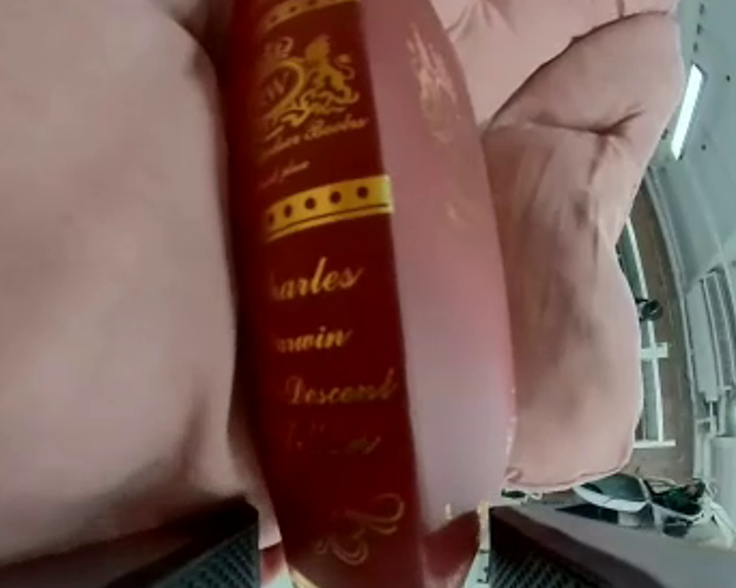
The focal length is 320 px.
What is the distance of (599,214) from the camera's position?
0.286m

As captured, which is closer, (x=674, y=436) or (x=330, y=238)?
(x=330, y=238)

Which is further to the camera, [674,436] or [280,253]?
[674,436]

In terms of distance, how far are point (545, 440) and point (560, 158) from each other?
0.293 metres

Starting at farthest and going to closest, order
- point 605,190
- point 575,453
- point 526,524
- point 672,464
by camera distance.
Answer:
point 672,464 → point 605,190 → point 575,453 → point 526,524

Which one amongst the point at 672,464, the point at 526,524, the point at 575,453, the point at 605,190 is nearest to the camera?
the point at 526,524

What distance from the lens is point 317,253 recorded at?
66mm

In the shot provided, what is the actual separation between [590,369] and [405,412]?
10.08 inches

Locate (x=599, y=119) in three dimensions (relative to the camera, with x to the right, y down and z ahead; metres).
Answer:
(0.290, -0.238, 0.356)

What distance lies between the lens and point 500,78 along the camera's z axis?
0.339 metres

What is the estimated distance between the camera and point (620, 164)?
1.091 ft

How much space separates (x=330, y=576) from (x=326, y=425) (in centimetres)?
4.0

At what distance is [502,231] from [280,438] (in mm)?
297

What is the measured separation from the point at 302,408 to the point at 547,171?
1.169 feet

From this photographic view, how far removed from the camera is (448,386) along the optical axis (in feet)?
0.231

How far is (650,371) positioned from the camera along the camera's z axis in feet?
9.602

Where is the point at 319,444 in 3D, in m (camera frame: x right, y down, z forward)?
(-0.010, 0.030, 0.061)

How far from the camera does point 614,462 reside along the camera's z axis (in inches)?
9.32

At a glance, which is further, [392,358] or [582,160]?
[582,160]

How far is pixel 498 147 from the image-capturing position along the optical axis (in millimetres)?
355

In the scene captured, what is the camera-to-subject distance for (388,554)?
56mm

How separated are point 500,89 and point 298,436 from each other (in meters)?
0.428

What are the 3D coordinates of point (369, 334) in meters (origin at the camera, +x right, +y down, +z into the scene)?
(0.000, 0.008, 0.063)
